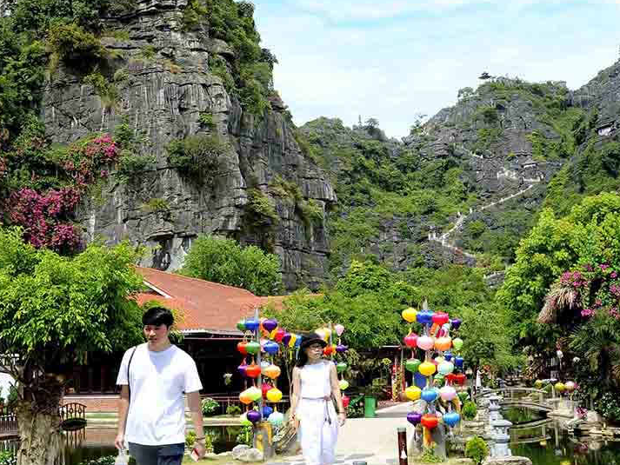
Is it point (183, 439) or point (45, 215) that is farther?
point (45, 215)

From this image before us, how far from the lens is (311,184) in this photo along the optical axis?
2127 inches

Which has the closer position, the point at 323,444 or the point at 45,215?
the point at 323,444

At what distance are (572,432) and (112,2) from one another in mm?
35324

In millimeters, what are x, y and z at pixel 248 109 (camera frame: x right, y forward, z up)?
(-3556, 48379, 7084)

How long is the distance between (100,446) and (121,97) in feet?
90.2

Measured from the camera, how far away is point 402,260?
252 ft

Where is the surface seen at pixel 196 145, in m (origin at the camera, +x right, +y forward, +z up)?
(-5.66, 41.75, 4.32)

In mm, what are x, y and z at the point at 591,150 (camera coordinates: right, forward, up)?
(25118, 77118, 7329)

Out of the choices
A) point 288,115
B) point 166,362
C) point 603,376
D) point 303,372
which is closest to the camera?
point 166,362

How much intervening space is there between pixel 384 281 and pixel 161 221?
1213 cm

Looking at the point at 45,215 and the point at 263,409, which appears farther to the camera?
the point at 45,215

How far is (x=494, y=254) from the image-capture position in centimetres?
7360

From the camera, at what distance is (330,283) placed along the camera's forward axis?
2029 inches

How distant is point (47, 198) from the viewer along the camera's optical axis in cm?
4147

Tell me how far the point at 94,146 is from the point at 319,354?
3584cm

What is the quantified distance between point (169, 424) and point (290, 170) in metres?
46.3

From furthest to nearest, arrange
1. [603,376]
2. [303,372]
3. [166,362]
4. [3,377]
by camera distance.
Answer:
1. [3,377]
2. [603,376]
3. [303,372]
4. [166,362]

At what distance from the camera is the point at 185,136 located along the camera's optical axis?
139ft

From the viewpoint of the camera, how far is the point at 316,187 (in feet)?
178

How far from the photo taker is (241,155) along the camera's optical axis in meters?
46.0

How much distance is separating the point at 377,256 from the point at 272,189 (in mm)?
31039

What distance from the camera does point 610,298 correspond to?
22.8 m
